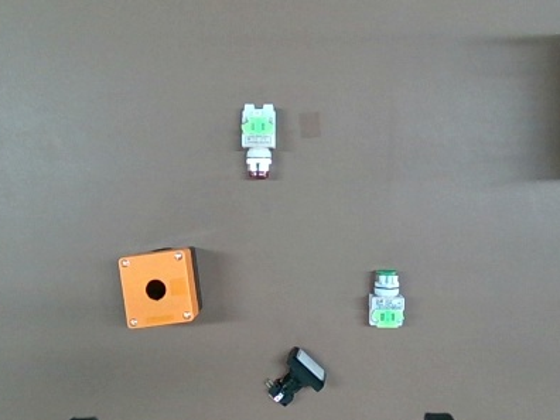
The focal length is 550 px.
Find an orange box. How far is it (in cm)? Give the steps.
Pixel: (161, 296)
Edge pixels: (155, 250), (165, 325)
Apparent size = √((165 - 155)² + (325 - 250)²) = 76 px
Actual size ≈ 8.0 cm
Distance from the camera = focal length × actual size / apparent size = 550 × 8.0 / 76 = 57.9 cm
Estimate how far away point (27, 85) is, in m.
0.63
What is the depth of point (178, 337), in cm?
64.3
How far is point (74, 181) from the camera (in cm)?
63.7
